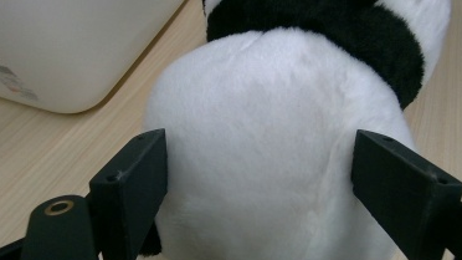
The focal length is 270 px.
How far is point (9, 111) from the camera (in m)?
0.241
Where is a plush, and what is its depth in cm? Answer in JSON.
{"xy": [309, 70], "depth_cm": 9.5}
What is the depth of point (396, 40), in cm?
12.3
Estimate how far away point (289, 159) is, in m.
0.090
